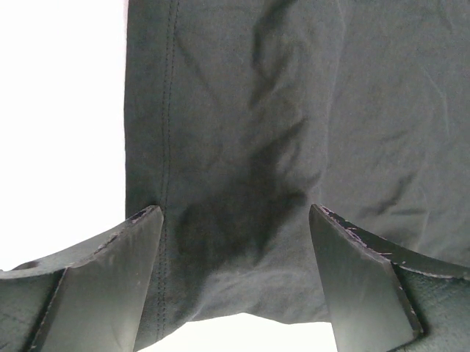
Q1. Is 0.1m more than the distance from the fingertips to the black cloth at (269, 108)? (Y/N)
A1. Y

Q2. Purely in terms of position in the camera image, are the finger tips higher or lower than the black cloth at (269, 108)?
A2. lower

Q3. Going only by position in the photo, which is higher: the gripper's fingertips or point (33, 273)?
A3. the gripper's fingertips

